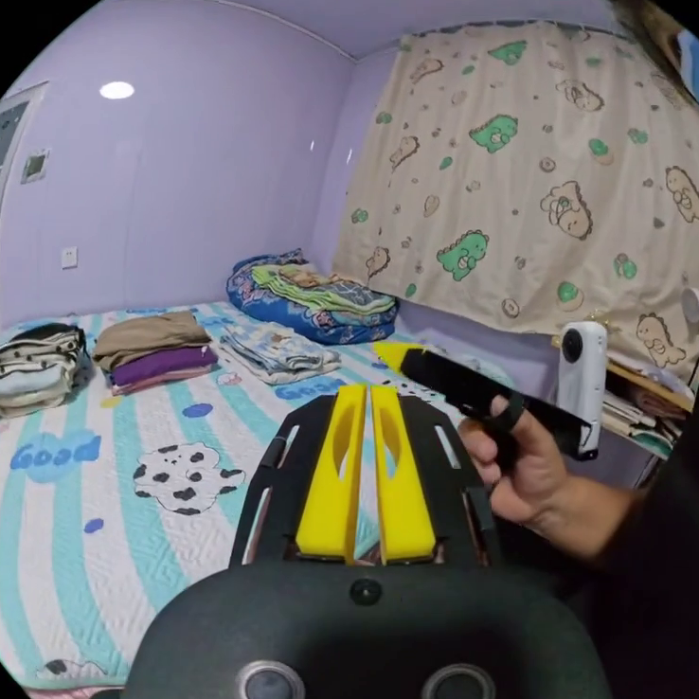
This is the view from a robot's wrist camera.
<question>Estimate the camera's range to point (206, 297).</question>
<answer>1404 millimetres</answer>
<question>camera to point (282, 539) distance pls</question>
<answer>57 millimetres</answer>
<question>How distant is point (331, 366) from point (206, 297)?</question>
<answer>1023 millimetres</answer>
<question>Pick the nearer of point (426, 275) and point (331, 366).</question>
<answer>point (331, 366)</answer>
